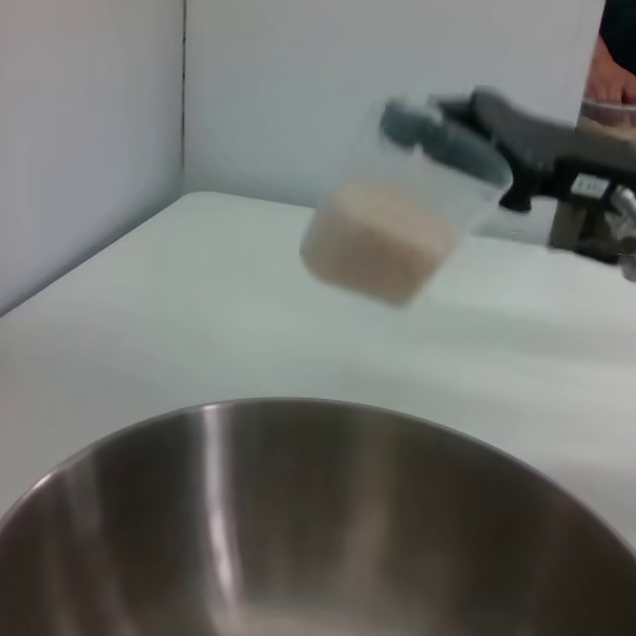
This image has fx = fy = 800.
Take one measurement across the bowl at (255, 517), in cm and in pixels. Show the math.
Actual span ≈ 20.8 cm
Opposite edges: (5, 518), (596, 518)
Span in pixels = 596 - 5 = 591 px
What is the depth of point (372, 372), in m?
0.552
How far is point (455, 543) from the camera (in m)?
0.335
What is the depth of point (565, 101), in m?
0.741
